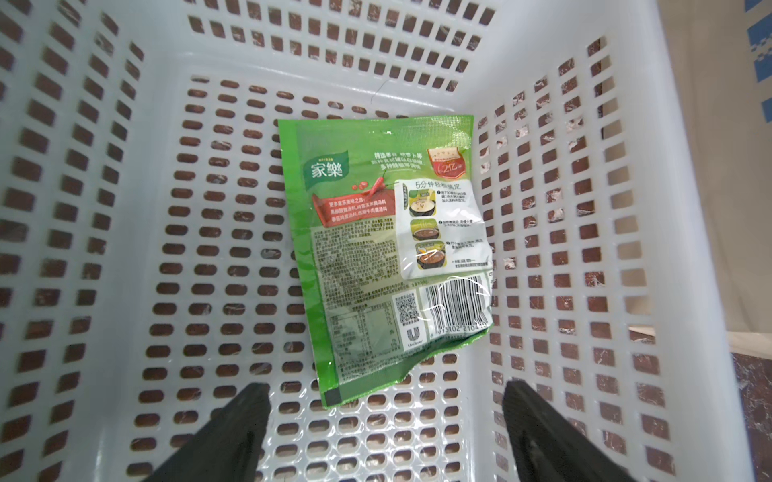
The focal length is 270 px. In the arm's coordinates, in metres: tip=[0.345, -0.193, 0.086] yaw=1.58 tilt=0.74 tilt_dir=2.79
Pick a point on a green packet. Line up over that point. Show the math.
Green packet: at (395, 256)
Where the gripper would land: (354, 361)
Gap right in the picture ≈ 0.020 m
Gap up in the picture ≈ 0.053 m
Picture right, in the arm's axes = (cos(yaw), sin(yaw)) = (cos(1.58), sin(1.58)) = (-0.009, 1.000)
Picture up, in the arm's axes = (-sin(yaw), cos(yaw)) = (-1.000, -0.009)
Move = gap right × picture right + gap up × picture up = 0.020 × (-0.009, 1.000) + 0.053 × (-1.000, -0.009) = (-0.053, 0.020) m
Goal = tip + move = (0.345, -0.193) + (-0.053, 0.020) = (0.292, -0.173) m
Length of the move = √((-0.053)² + 0.020²) = 0.057 m
Lined up before the move (within 0.02 m)? 0.057 ≥ 0.02, so no
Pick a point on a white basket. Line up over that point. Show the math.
White basket: at (113, 384)
Where the gripper would land: (354, 361)
Gap right in the picture ≈ -0.109 m
Gap up in the picture ≈ -0.005 m
Picture right, in the arm's axes = (cos(yaw), sin(yaw)) = (cos(1.58), sin(1.58)) = (-0.009, 1.000)
Picture up, in the arm's axes = (-sin(yaw), cos(yaw)) = (-1.000, -0.009)
Move = gap right × picture right + gap up × picture up = -0.109 × (-0.009, 1.000) + (-0.005) × (-1.000, -0.009) = (0.006, -0.109) m
Goal = tip + move = (0.345, -0.193) + (0.006, -0.109) = (0.351, -0.302) m
Length of the move = √(0.006² + (-0.109)²) = 0.109 m
Lined up before the move (within 0.02 m)? 0.109 ≥ 0.02, so no
